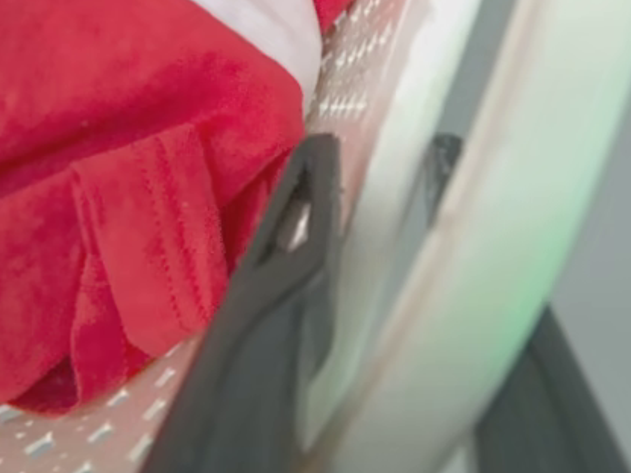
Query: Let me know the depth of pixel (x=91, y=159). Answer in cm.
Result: About 17.0cm.
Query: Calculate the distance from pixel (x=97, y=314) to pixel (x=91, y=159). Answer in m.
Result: Around 0.036m, point to point.
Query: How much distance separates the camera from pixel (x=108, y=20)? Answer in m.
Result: 0.169m, roughly.
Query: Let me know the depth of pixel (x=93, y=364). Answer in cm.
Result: 18.2cm, roughly.
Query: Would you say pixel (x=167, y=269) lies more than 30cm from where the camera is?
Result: no
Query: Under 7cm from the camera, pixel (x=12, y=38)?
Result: no
